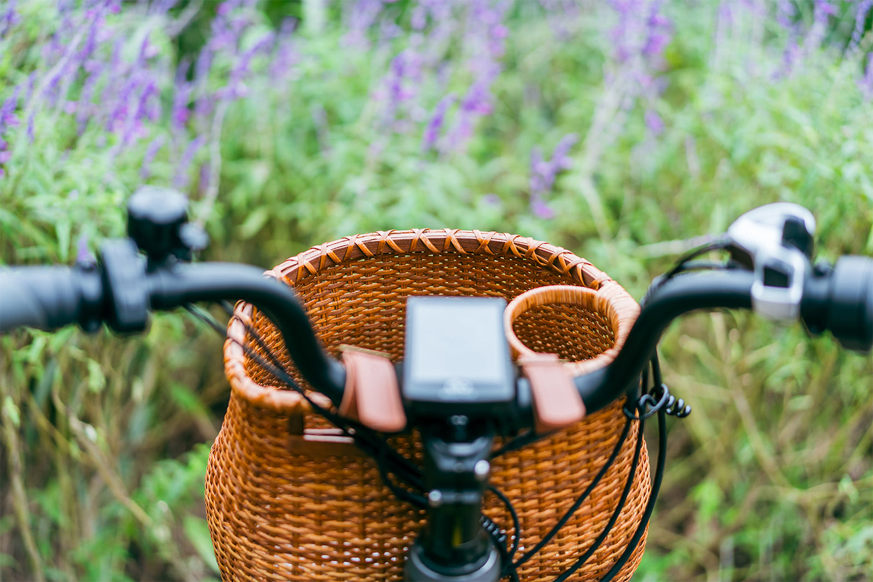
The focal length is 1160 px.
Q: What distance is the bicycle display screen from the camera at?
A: About 624 mm.
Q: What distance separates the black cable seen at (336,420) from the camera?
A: The black cable seen at (336,420) sits about 649 mm away.
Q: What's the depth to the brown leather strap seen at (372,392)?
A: I'd say 625 mm.
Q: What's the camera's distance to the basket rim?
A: Approximately 862 mm.
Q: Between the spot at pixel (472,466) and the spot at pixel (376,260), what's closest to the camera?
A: It's the spot at pixel (472,466).
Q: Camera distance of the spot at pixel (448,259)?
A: Approximately 891 mm.
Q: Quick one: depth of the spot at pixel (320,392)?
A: The spot at pixel (320,392) sits about 647 mm away.
